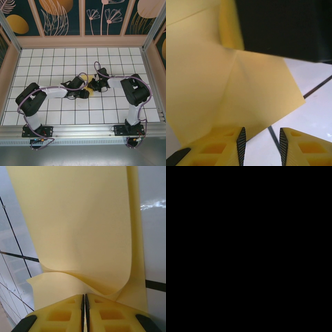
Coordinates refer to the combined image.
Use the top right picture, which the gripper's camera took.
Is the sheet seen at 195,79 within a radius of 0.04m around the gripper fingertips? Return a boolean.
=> False
